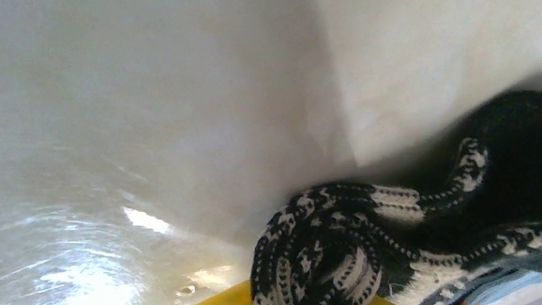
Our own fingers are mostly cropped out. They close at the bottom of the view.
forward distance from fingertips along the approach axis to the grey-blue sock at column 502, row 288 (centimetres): 12.4
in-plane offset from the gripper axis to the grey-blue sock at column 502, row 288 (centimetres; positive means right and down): (14.4, 11.6)
